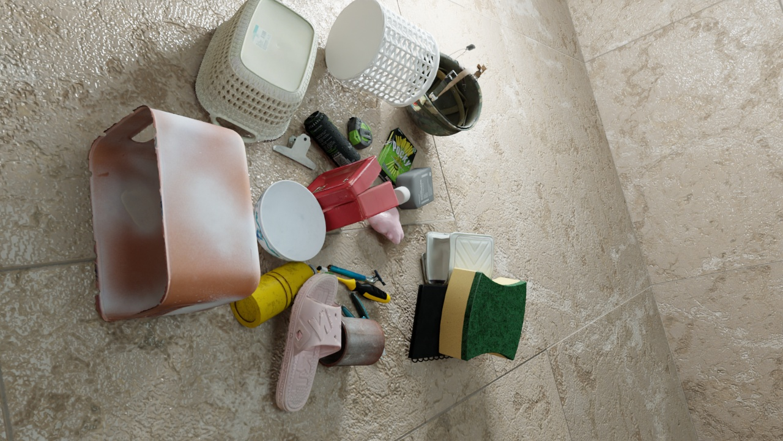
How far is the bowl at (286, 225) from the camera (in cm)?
98.8
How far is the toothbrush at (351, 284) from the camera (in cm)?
112.4
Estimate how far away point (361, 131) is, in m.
1.244
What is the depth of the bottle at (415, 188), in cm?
130.1
